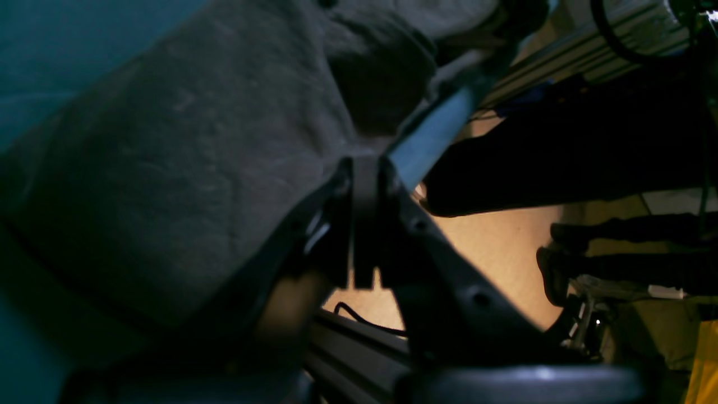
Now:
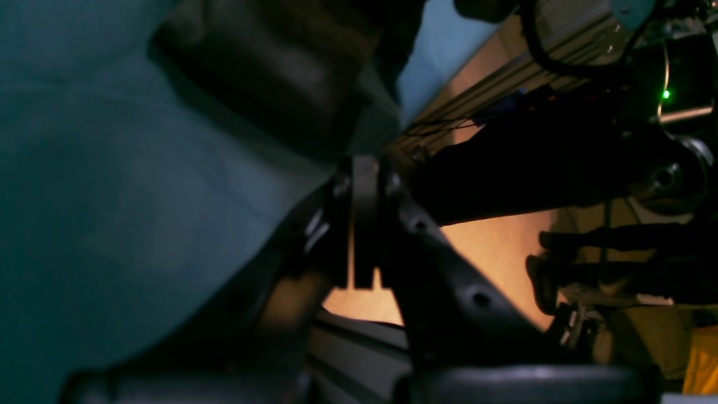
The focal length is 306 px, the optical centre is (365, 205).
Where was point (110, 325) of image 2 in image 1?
hidden
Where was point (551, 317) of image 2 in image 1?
[560, 309]
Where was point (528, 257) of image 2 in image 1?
[539, 249]
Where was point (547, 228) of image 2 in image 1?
[559, 220]
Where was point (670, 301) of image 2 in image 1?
[680, 293]
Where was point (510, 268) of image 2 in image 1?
[521, 260]
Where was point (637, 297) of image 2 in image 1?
[648, 289]
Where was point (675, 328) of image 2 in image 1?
[680, 320]
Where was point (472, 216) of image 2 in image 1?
[489, 209]
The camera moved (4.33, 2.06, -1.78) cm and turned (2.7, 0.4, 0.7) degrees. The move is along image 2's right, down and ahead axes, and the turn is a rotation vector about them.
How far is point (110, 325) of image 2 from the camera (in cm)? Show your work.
Match in image 1: hidden, so can't triangulate
Depth by eye ≈ 17.0 cm
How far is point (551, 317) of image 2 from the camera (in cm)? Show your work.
Match in image 1: (560, 309)
Lens distortion: small
Corrected for the turn = (560, 309) rotated by (-2.7, -0.4, -0.7) degrees = (562, 322)
Shift in x = 562 − 551 = 11 px
Pixels from centre = 562 − 365 = 197 px
Depth = (focal length × move right − pixels from centre × move ahead) ÷ shift = (306 × 4.33 − 197 × (-1.78)) ÷ 11 = (1324.98 − (-350.66)) ÷ 11 = 1675.64 ÷ 11 = 152.3 cm
